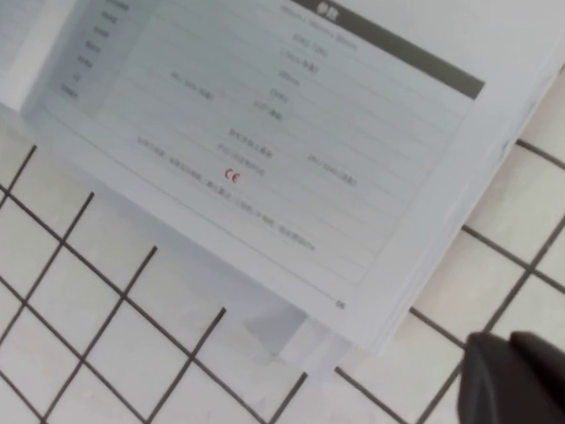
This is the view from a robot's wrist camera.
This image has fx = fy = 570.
A string stretched from point (537, 223) to point (541, 176) would measure 1.9 cm.
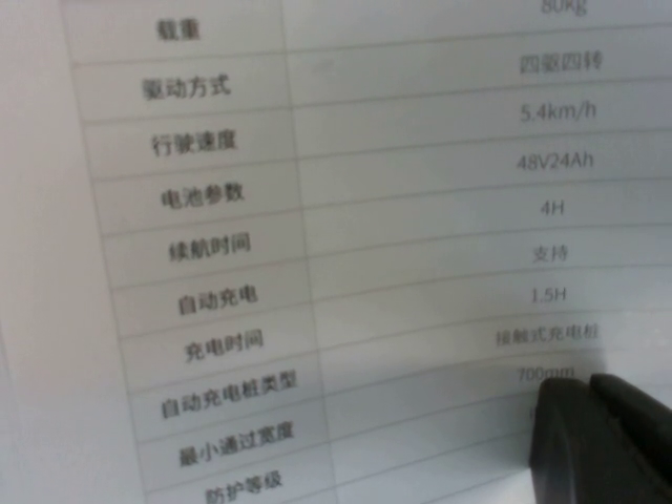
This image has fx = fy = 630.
A string stretched from point (323, 303) to point (306, 298) would measure 0.3 cm.
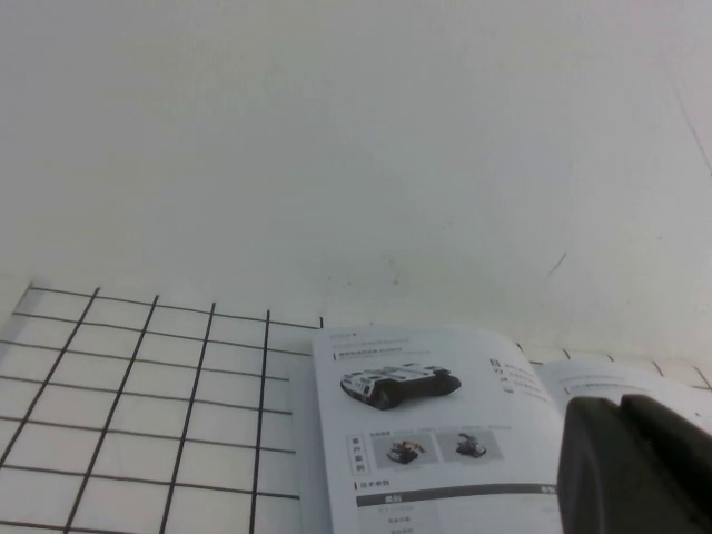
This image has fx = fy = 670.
A string stretched from point (210, 223) to point (328, 424) would measure 21.2 cm.
